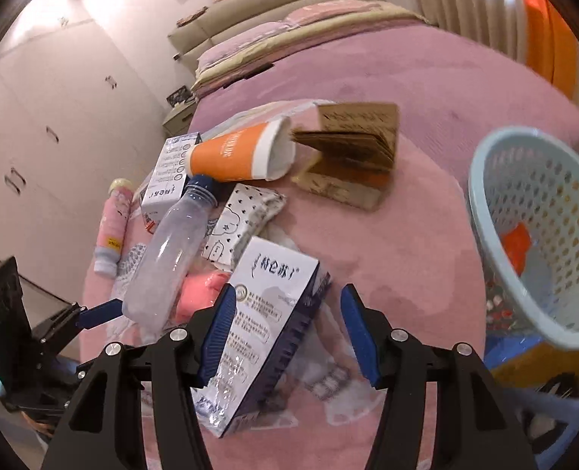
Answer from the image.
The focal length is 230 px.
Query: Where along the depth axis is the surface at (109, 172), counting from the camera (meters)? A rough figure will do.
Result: Close to 1.08 meters.
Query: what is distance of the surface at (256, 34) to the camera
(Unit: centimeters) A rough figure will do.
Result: Approximately 111 centimeters.
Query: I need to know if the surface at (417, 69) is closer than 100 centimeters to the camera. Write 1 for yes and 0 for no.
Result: 1
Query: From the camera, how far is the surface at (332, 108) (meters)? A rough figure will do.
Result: Roughly 0.18 meters from the viewpoint.
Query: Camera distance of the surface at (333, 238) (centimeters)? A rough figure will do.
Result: 18 centimeters.
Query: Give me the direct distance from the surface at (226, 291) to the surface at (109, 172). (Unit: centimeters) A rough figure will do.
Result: I'd say 150 centimeters.
